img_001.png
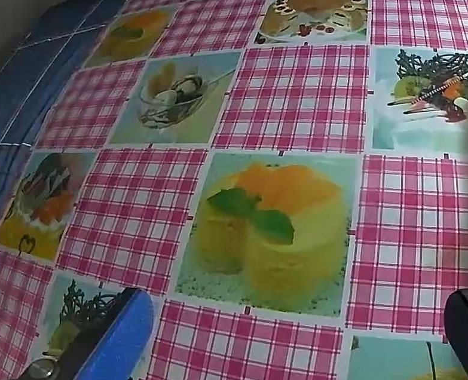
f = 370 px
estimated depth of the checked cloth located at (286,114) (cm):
29.5
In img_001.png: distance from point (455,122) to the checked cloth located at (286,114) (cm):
13.6
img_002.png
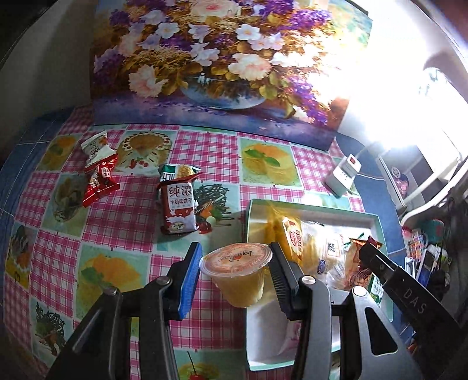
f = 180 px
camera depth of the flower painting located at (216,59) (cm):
25.3
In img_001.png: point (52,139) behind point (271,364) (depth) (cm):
19.0
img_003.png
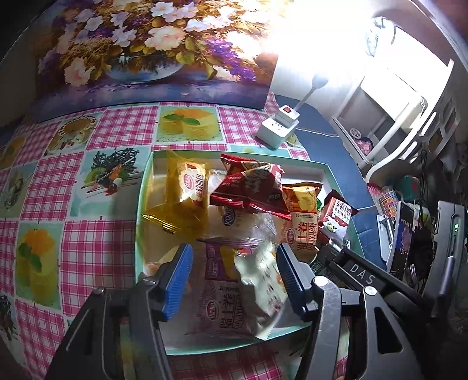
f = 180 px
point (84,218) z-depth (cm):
17.1
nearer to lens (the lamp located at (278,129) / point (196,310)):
point (196,310)
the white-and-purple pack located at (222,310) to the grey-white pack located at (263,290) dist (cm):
4.1
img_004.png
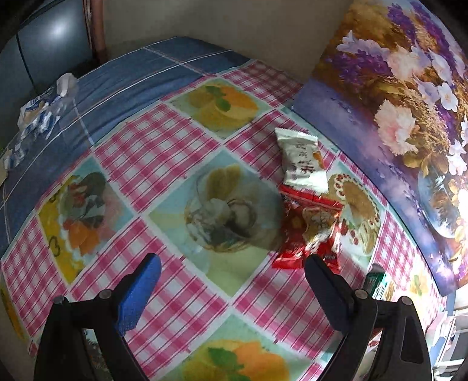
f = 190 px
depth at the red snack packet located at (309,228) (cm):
15.1
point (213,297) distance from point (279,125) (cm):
23.5
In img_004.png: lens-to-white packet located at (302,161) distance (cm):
20.6
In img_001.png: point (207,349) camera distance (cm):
21.9
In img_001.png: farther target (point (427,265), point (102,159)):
point (102,159)
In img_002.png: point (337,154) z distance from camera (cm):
41.0
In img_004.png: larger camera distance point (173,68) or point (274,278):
point (173,68)
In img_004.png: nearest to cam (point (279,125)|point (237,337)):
point (237,337)
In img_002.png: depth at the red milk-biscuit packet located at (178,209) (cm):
21.4
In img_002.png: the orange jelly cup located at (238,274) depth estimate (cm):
9.3
